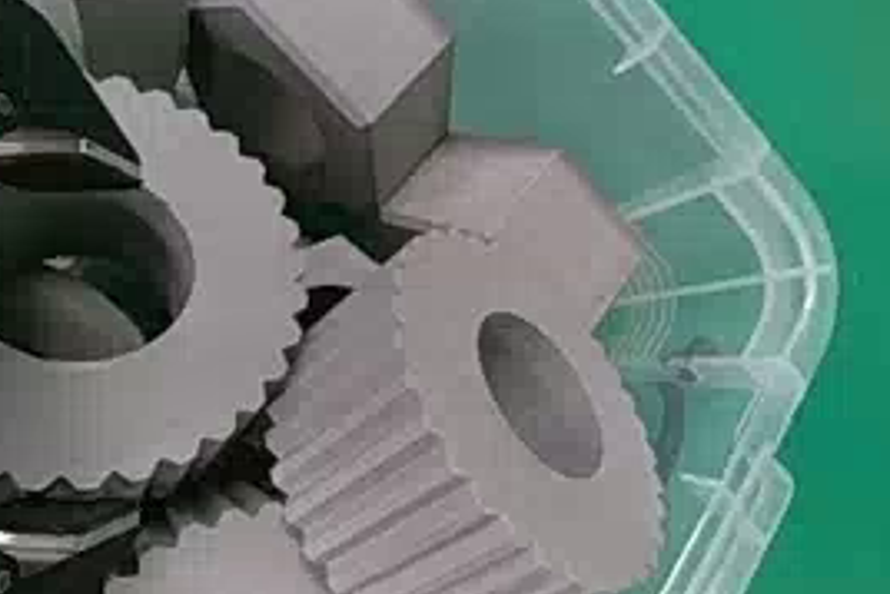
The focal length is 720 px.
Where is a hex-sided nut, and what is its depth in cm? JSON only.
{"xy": [506, 194], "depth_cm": 23.9}
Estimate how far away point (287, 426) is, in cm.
17.6
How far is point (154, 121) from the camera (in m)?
0.167
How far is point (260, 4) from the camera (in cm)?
20.3
